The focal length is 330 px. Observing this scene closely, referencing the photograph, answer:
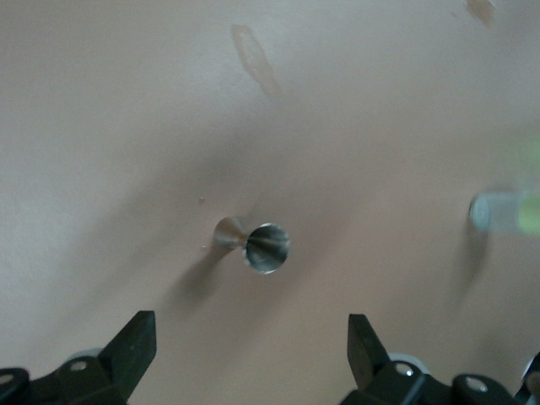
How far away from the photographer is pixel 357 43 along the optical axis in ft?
1.652

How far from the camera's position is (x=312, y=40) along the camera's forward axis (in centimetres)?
46.7

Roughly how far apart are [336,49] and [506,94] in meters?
0.444

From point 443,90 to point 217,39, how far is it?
0.427 meters

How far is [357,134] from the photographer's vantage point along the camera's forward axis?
50.9 cm

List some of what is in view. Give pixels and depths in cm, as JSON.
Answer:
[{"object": "jigger", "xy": [258, 244], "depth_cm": 32.3}]

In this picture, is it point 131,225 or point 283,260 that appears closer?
point 283,260

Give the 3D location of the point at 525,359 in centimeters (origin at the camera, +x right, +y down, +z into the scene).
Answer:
(57.8, 35.0, 74.4)

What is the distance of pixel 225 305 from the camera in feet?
1.387

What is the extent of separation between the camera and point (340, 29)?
489 mm

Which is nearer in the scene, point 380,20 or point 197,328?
point 197,328

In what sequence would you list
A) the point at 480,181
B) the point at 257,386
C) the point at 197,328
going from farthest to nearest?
the point at 480,181, the point at 257,386, the point at 197,328

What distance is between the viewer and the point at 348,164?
0.504m

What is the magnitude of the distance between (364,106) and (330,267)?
10.14 inches

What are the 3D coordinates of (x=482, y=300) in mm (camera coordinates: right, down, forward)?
(431, 195, 666)

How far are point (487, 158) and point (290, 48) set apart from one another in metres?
0.478

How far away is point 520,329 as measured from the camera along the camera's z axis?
2.399 ft

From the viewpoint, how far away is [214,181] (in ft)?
1.348
